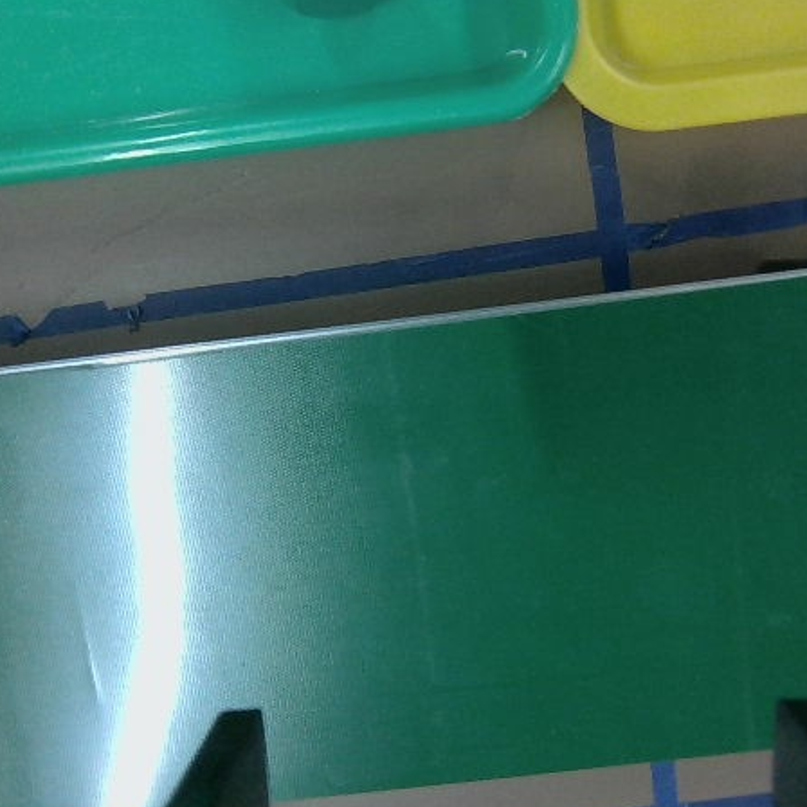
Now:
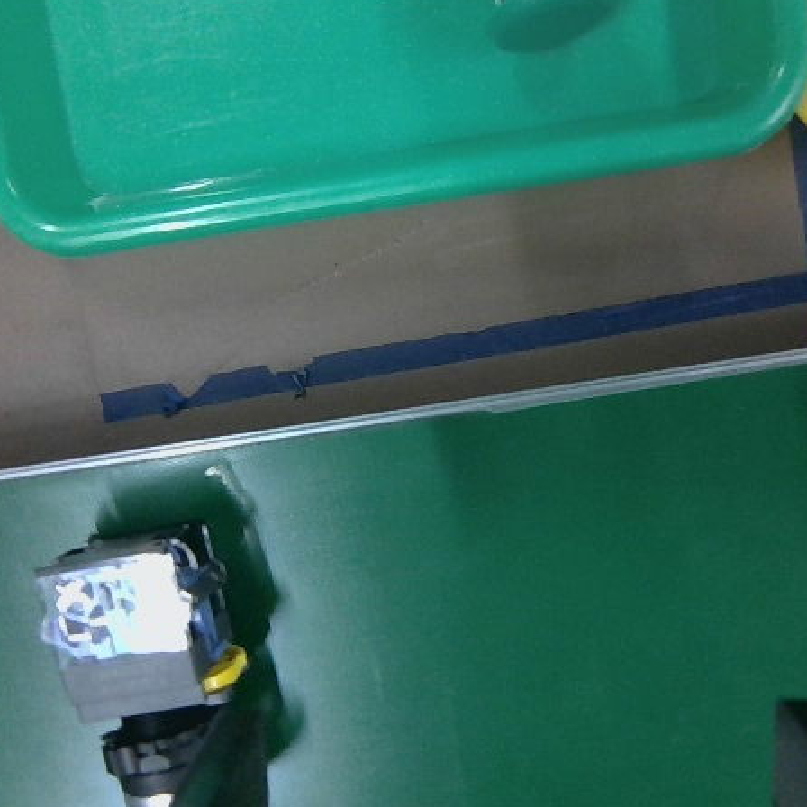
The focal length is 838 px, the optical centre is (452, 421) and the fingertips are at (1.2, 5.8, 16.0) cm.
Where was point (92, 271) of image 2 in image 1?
out of view
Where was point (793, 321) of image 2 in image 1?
[582, 275]
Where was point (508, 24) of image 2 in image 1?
out of view
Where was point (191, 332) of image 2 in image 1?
[34, 270]
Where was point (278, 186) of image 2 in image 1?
[109, 136]
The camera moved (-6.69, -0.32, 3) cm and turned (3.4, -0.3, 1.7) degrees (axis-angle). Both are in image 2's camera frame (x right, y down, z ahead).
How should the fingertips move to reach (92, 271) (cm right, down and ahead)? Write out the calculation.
Same point in image 1: out of view, so can't triangulate
Estimated depth ~ 28.2 cm
Right of the camera = (x - centre x) * depth / focal length = (92 - 452) * 28.2 / 838 = -12.1 cm
Down from the camera = (y - centre y) * depth / focal length = (271 - 421) * 28.2 / 838 = -5.0 cm
From the fingertips = (right, down, depth) - fingertips = (-12.1, -5.0, 28.2) - (1.2, 5.8, 16.0) = (-13.3, -10.8, 12.2) cm
Between the fingers? no
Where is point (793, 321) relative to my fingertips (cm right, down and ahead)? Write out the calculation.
Same point in image 1: (582, 275)
Lens distortion: small
With the camera's turn undone = (582, 275) rotated by (-3.4, 0.3, -1.7) degrees = (582, 322)
Shift in x = 582 - 793 = -211 px
Pixels from centre = 582 - 452 = 130 px
Depth = (focal length * move right - pixels from centre * move ahead) / shift = (838 * (-6.69) - 130 * 3) / (-211) = (-5606.22 - 390) / (-211) = -5996.22 / (-211) = 28.4 cm
Right of the camera = (x - centre x) * depth / focal length = (793 - 452) * 28.4 / 838 = 11.6 cm
Down from the camera = (y - centre y) * depth / focal length = (321 - 421) * 28.4 / 838 = -3.4 cm
From the fingertips = (right, down, depth) - fingertips = (11.6, -3.4, 28.4) - (1.2, 5.8, 16.0) = (10.4, -9.2, 12.4) cm
Between the fingers? no
